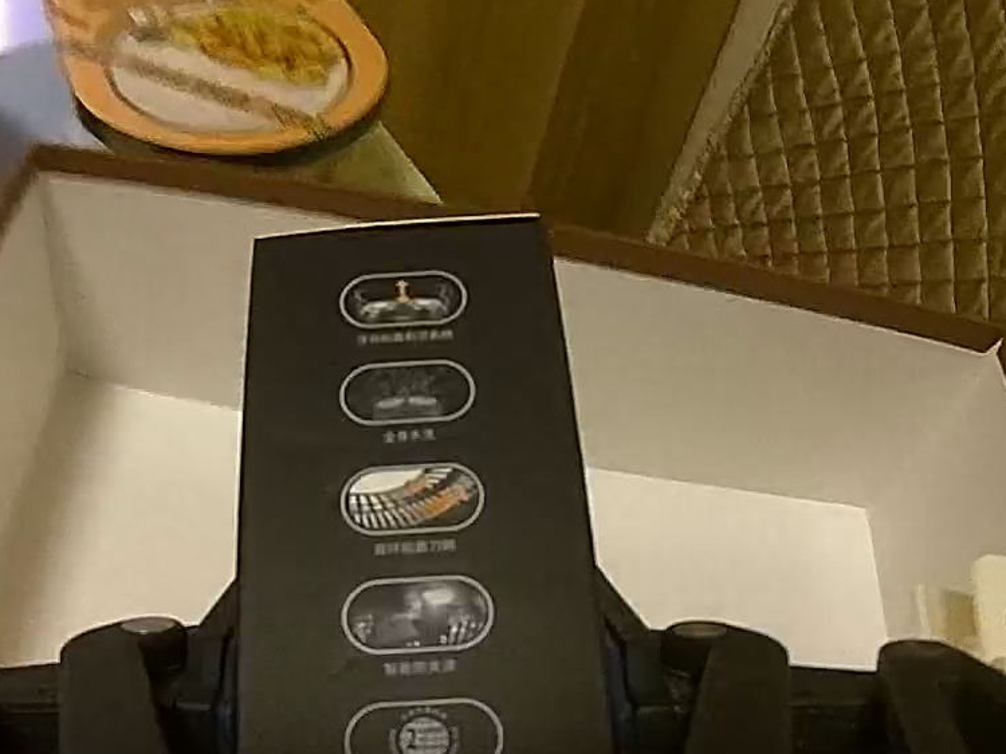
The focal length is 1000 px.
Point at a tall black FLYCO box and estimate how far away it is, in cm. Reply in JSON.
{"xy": [420, 652], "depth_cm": 10.3}
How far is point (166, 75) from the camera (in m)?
0.37
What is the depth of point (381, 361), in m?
0.12
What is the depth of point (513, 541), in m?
0.11
